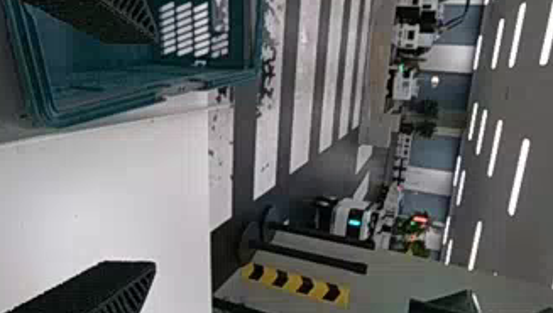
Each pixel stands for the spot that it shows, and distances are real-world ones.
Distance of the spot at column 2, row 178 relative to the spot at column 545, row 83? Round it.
approx. 628 cm
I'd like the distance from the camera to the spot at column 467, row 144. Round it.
approx. 1184 cm
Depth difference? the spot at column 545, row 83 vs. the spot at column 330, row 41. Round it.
approx. 104 cm
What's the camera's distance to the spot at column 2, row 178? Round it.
approx. 36 cm
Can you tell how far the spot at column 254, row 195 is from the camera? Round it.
approx. 274 cm
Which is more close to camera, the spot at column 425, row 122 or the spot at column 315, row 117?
the spot at column 315, row 117
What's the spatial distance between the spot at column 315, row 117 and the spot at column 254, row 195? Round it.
approx. 144 cm
